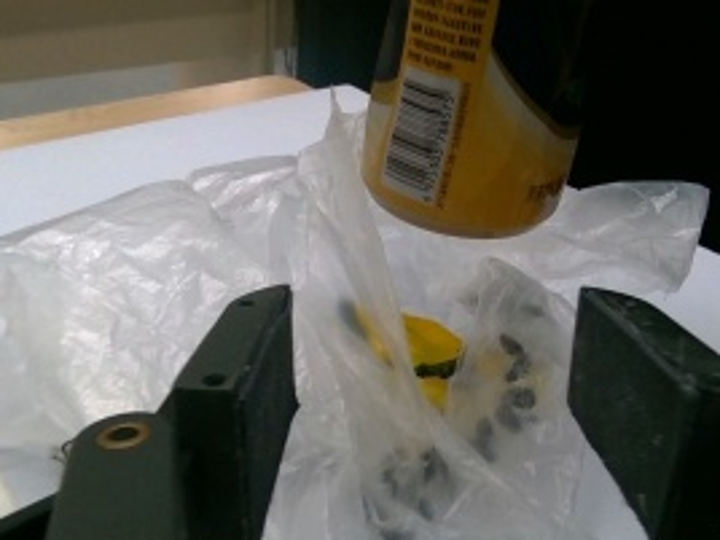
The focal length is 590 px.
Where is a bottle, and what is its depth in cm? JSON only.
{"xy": [474, 100], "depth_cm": 13.9}
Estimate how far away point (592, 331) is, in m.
0.101
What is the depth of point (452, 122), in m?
0.142
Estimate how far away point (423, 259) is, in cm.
21.5
